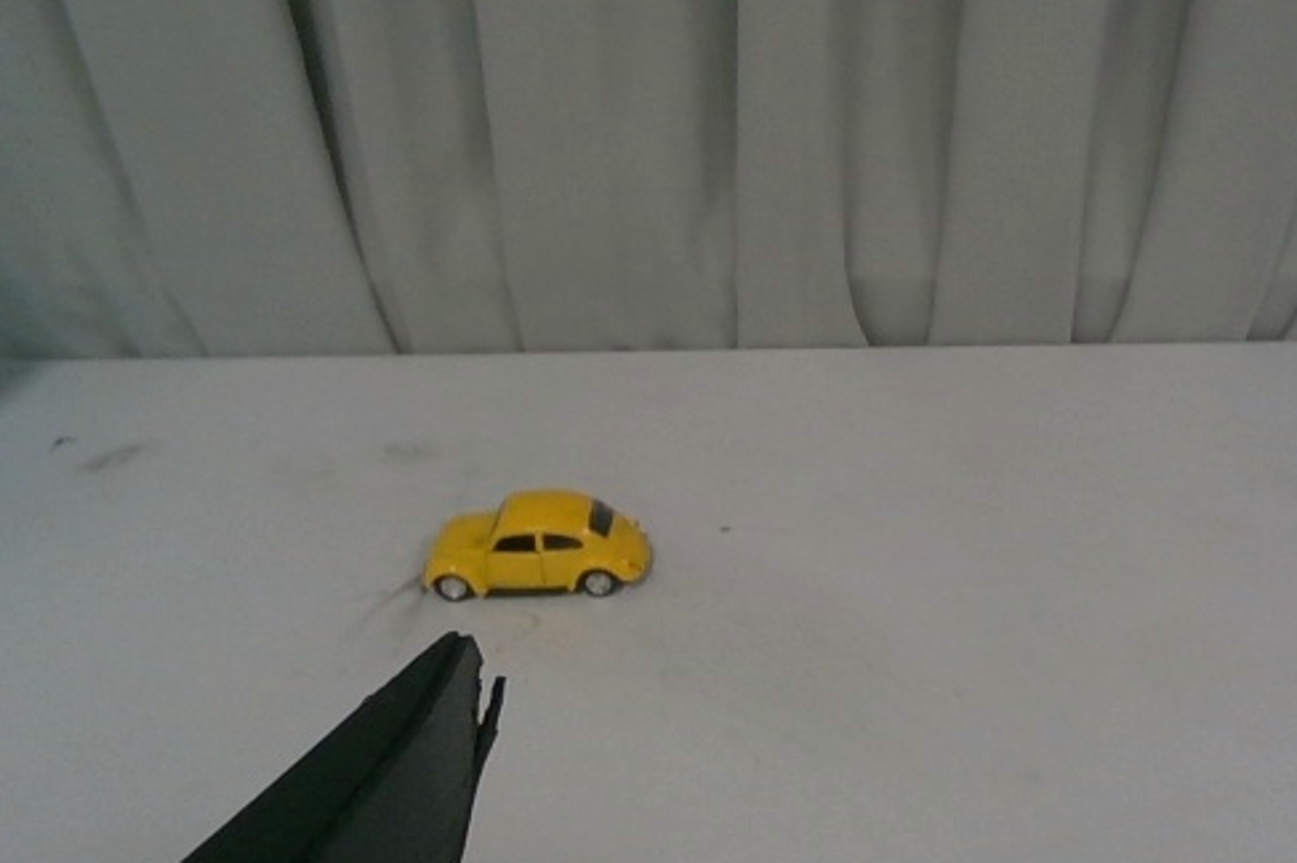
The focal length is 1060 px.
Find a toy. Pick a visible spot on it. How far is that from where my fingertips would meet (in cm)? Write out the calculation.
Where the fingertips would meet: at (864, 640), depth ≈ 10.0 cm
Toy: at (552, 542), depth ≈ 46.6 cm
Ahead = object depth - fingertip depth = 46.6 - 10.0 = 36.6 cm
Right of the fingertips ≈ -10.8 cm
Down from the fingertips ≈ 3.9 cm
Distance = √(ahead² + right² + down²) = √(36.6² + (-10.8)² + 3.9²) = 38.4 cm
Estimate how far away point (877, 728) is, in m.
0.430
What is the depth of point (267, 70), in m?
0.573
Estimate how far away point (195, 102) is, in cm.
57.7
